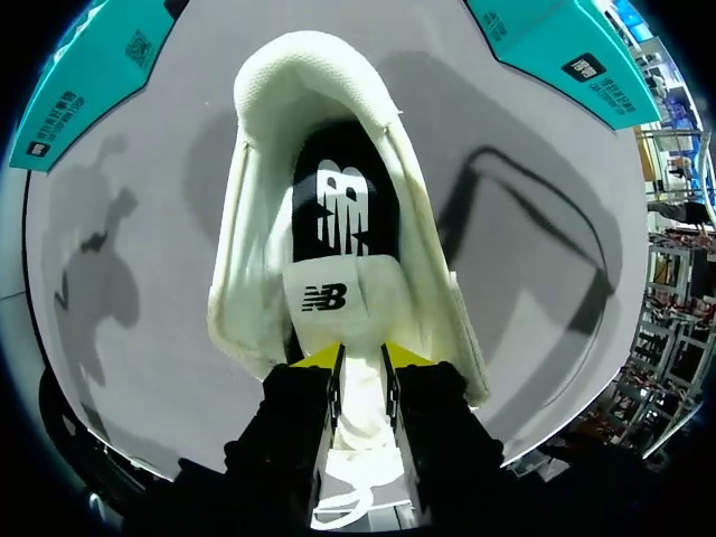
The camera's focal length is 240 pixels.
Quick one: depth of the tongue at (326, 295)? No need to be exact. Approximately 10 cm.
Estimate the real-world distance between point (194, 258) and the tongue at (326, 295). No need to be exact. Looks like 13 cm.
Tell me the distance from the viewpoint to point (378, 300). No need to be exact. Roughly 10 cm.
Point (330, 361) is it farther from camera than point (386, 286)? no
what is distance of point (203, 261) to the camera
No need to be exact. I'd say 16 cm.
